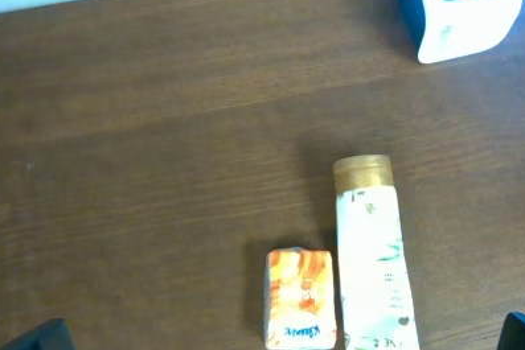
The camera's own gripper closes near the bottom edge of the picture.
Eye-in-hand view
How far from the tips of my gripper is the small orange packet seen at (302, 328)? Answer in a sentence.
The small orange packet seen at (302, 328) lies roughly 25cm from the fingertips.
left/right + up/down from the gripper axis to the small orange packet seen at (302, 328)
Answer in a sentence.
The in-plane displacement from the gripper axis to the small orange packet seen at (302, 328) amounts to 1cm right and 17cm down.
